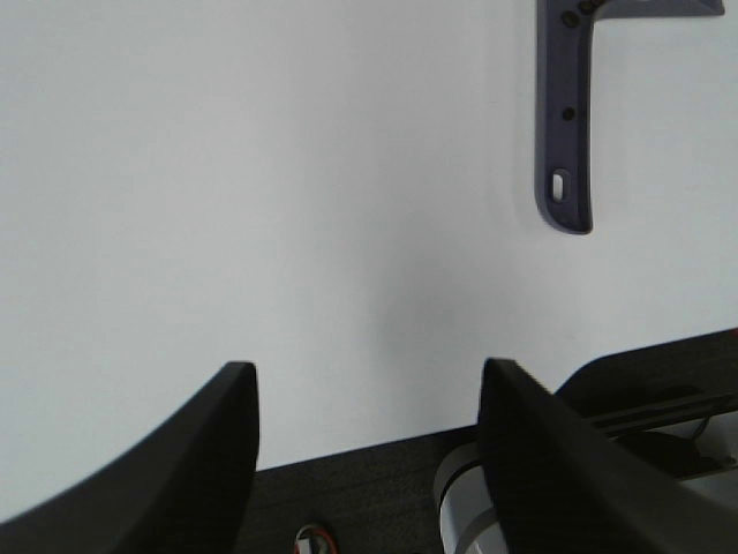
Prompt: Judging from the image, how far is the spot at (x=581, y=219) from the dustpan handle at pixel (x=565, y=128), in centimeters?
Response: Just about 5.9 centimeters.

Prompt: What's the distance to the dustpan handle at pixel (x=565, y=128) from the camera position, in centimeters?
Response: Close to 36.4 centimeters.

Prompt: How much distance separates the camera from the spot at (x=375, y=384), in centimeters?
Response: 35.8 centimeters, roughly.

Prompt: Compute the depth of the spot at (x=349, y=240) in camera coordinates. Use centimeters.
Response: Approximately 36.9 centimeters.

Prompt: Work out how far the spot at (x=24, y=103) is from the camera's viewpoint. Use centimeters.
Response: Somewhere near 39.1 centimeters.

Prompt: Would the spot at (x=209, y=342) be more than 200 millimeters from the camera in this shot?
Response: Yes

